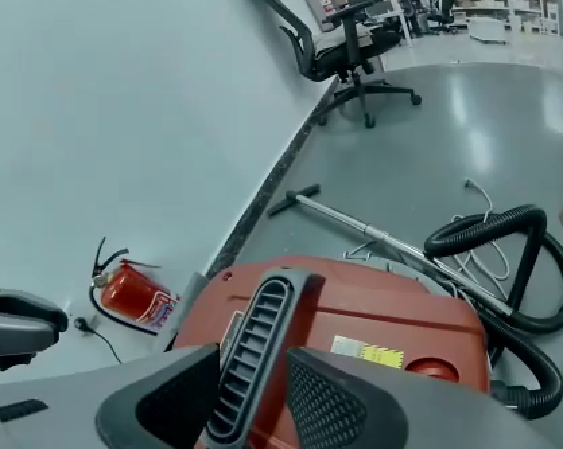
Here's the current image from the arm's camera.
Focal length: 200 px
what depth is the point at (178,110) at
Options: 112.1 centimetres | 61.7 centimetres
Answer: 61.7 centimetres
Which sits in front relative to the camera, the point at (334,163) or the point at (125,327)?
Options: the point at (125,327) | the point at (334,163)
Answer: the point at (125,327)
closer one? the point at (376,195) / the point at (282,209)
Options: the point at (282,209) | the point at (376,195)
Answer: the point at (376,195)
